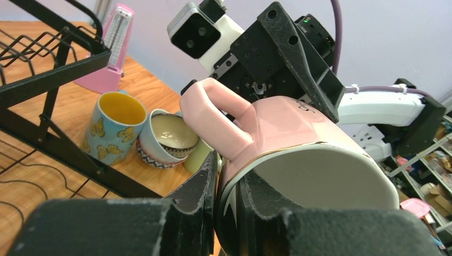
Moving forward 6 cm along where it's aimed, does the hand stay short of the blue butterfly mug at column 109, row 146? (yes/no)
yes
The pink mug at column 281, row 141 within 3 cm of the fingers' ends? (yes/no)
no
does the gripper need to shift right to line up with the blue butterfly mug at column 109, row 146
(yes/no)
no
